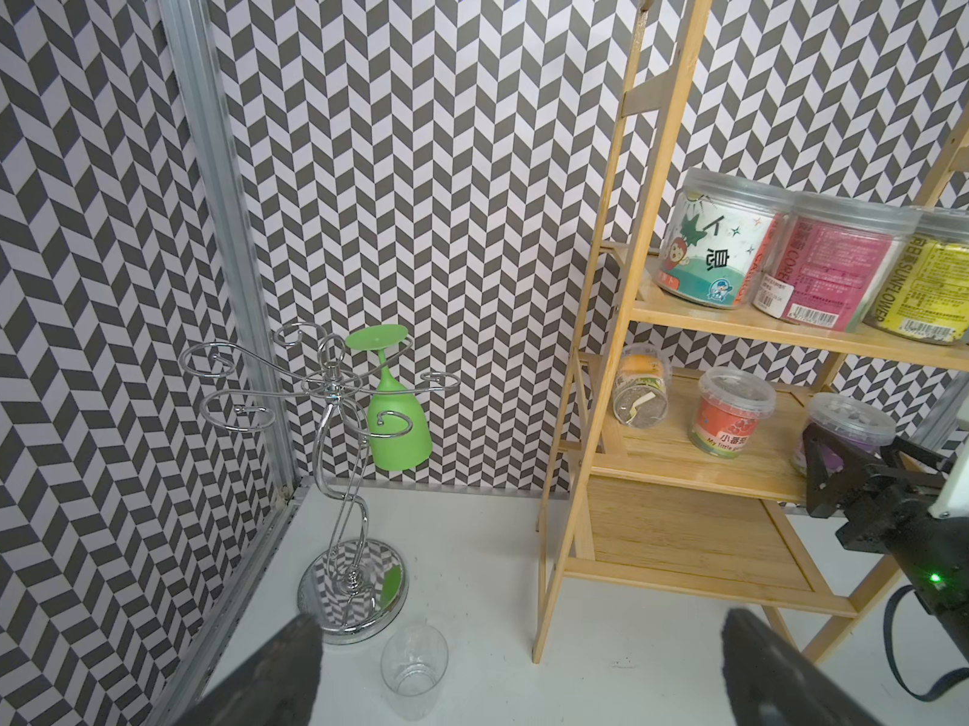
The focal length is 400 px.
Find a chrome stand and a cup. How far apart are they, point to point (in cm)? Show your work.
Chrome stand: at (355, 583), depth ~ 56.9 cm
Cup: at (416, 654), depth ~ 50.9 cm
Gap in the image plane ~ 11.1 cm
Depth gap = 56.9 - 50.9 = 6.0 cm
Total distance = sqrt(gap in the image plane**2 + depth gap**2) = sqrt(11.1**2 + 6.0**2) = 12.6 cm
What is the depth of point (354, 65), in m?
0.48
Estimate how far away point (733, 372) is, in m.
0.42
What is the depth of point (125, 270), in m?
0.40
